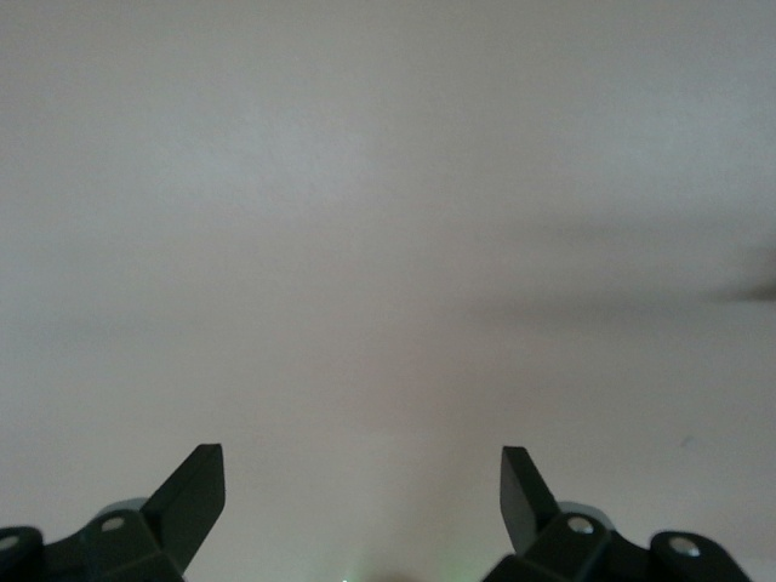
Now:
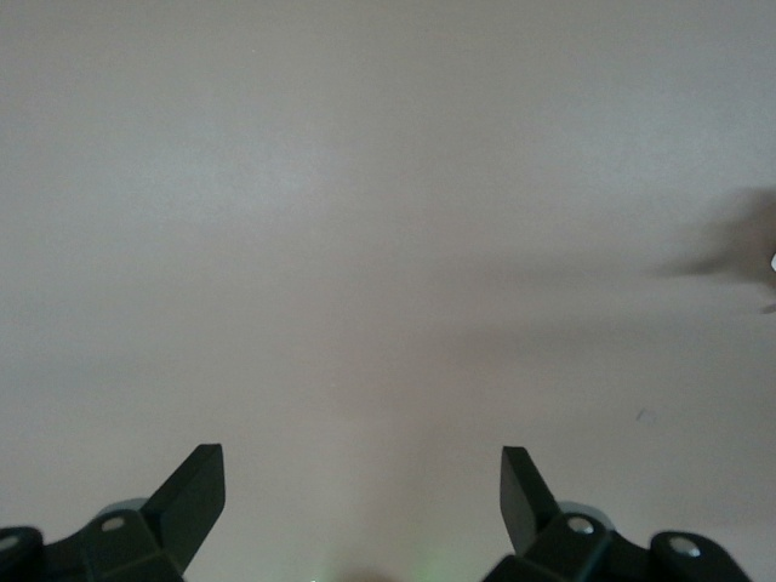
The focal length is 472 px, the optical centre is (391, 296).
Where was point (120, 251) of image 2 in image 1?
[161, 257]
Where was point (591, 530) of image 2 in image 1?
on the gripper
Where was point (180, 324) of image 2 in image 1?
[218, 330]
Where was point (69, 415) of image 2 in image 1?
[114, 412]
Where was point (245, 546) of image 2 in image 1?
[278, 543]
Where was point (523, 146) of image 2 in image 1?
[576, 160]
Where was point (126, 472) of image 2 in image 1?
[167, 468]
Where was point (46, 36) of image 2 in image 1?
[91, 42]
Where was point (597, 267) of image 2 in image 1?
[648, 290]
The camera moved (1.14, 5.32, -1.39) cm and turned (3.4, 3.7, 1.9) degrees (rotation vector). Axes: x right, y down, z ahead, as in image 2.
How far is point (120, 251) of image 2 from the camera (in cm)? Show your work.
Same point in image 1: (161, 257)
Lens distortion: small
Without the rotation = (161, 257) rotated by (-3.4, -3.7, -1.9) degrees = (122, 293)
Disparity in y = 293 - 251 = 42 px
Pixels from centre = 293 - 296 = -3 px
Depth = (focal length · move down - pixels from centre · move ahead) / disparity = (472 · 5.32 - (-3) · (-1.39)) / 42 = (2511.04 - 4.17) / 42 = 2506.87 / 42 = 59.7 cm
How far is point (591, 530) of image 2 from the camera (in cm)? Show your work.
Same point in image 1: it moves with the camera, so can't triangulate
Depth ≈ 10.2 cm
